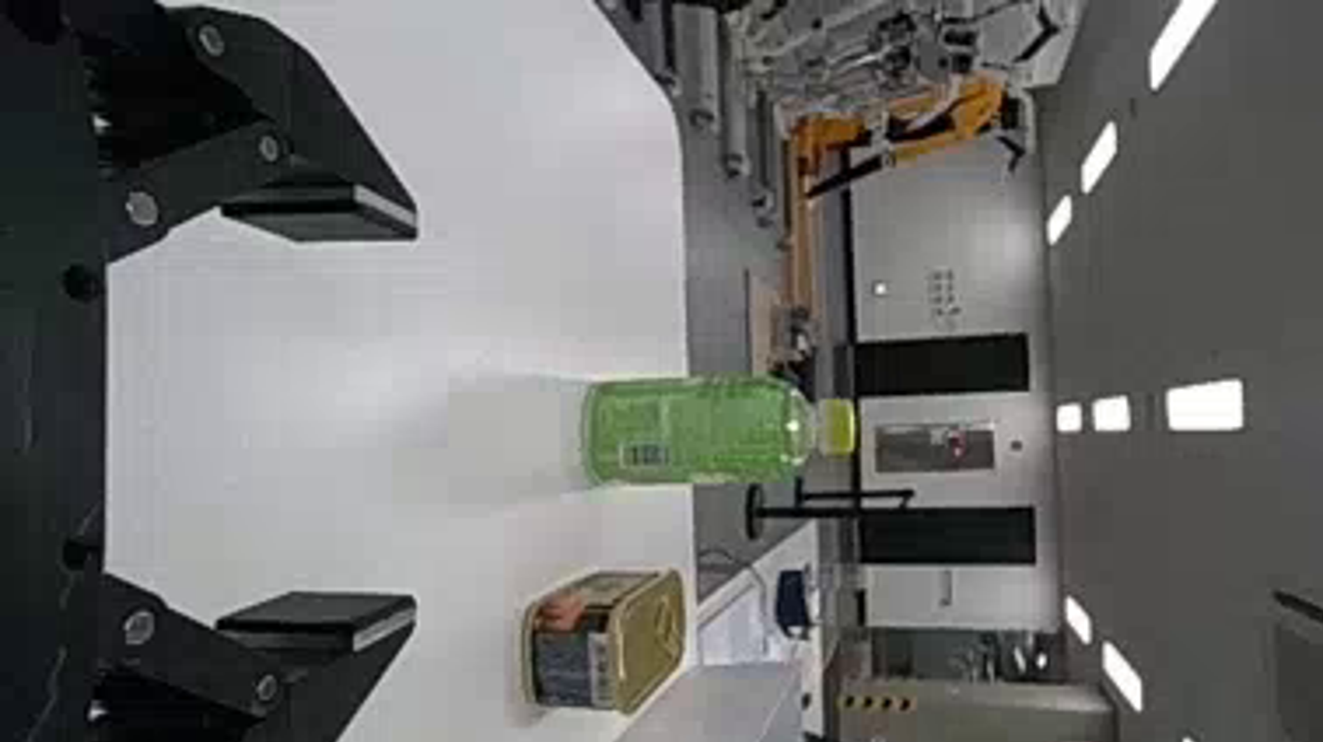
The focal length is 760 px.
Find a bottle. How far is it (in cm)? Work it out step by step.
Position in the image: (708, 428)
Opposite edges: (586, 430), (855, 430)
Apparent size = 855 - 586 = 269 px
Real size ~ 15.0 cm
Depth = focal length * real size / apparent size = 760 * 15.0 / 269 = 42.4 cm
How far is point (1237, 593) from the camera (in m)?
4.299
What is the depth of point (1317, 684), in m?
3.446
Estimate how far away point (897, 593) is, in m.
9.839
